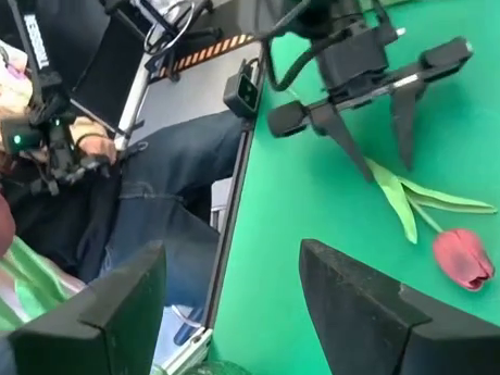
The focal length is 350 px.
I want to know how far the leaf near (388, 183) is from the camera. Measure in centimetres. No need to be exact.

35 cm, roughly.

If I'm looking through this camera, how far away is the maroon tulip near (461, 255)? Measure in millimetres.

I'd say 265 mm.

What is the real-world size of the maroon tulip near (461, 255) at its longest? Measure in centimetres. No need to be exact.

I make the maroon tulip near (461, 255) about 5 cm.

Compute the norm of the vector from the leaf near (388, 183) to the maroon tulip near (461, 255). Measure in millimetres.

I'd say 104 mm.

